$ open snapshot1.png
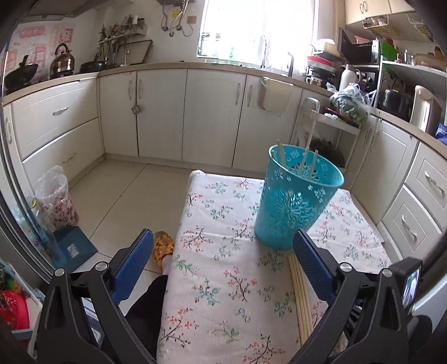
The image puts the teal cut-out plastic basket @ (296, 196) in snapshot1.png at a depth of 21.4 cm.
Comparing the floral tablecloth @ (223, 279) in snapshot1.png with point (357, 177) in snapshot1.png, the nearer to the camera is the floral tablecloth @ (223, 279) in snapshot1.png.
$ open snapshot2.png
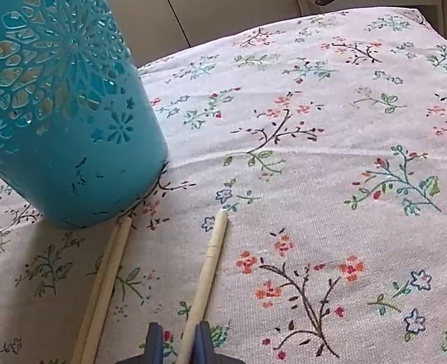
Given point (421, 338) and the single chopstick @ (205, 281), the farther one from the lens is the single chopstick @ (205, 281).
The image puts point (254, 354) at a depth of 10.8 cm.
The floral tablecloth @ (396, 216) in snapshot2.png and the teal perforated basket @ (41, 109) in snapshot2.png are 16.5 cm apart.
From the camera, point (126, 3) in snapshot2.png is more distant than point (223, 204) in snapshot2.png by 72.2 cm.
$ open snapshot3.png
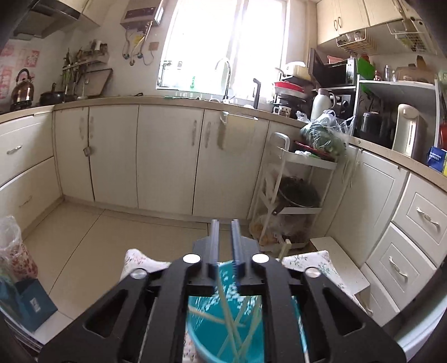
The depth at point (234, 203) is 108.4 cm.
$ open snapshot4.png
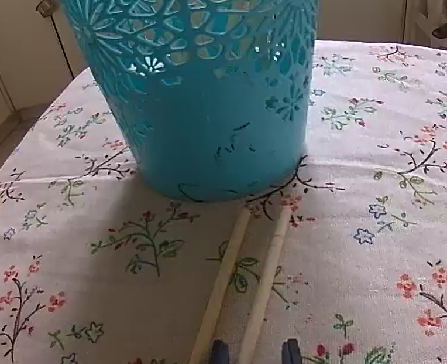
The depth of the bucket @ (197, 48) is 12.6 cm.
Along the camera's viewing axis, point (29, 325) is 14.3 cm out.
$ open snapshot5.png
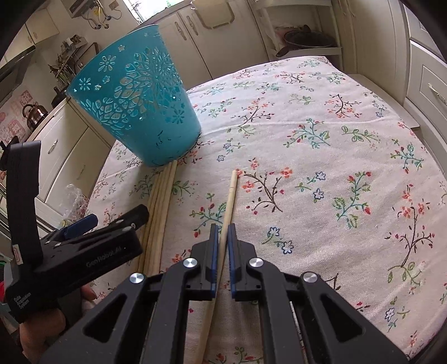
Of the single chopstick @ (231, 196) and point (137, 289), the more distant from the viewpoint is the single chopstick @ (231, 196).
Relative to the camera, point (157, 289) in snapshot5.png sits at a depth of 6.4 cm.
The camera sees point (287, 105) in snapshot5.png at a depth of 19.0 cm.
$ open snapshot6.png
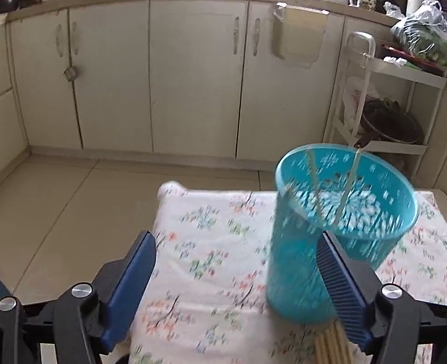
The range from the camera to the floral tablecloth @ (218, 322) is 26.8 cm.
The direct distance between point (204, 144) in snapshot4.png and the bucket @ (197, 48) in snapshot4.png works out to 4.6 cm.
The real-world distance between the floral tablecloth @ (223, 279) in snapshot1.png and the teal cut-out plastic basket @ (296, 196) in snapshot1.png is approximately 15.9 cm.
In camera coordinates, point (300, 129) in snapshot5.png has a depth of 16.1 cm.
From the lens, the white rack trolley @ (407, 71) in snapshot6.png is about 68.8 cm away.
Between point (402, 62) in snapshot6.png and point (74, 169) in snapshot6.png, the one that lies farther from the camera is point (74, 169) in snapshot6.png.
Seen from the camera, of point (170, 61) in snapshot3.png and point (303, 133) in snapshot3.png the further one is point (170, 61) in snapshot3.png.
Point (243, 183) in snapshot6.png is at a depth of 119.5 cm.
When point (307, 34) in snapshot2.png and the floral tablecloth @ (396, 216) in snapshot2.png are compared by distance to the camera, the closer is the floral tablecloth @ (396, 216) in snapshot2.png.
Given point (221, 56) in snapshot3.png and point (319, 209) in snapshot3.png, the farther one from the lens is point (221, 56) in snapshot3.png.
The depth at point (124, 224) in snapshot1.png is 77.6 cm.
